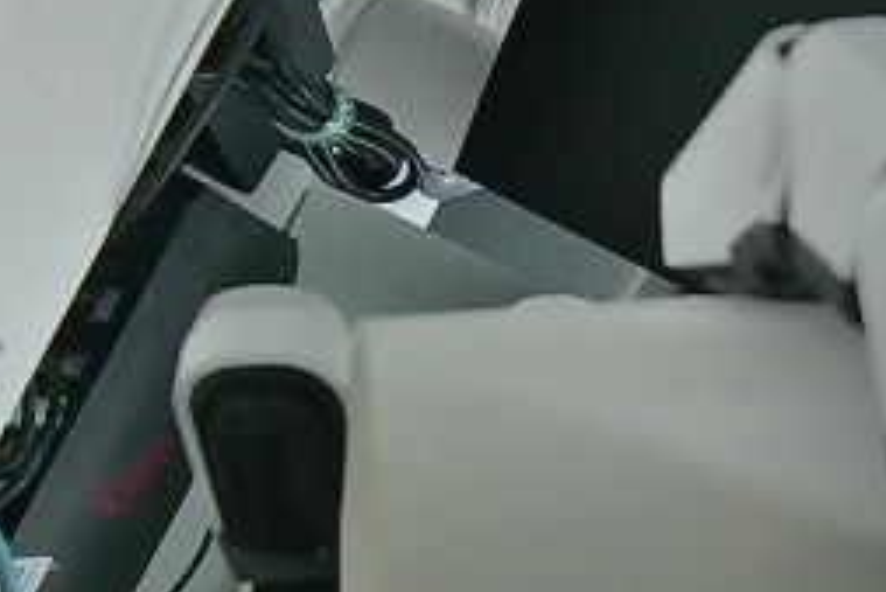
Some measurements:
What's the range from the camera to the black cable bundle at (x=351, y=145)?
0.712 metres
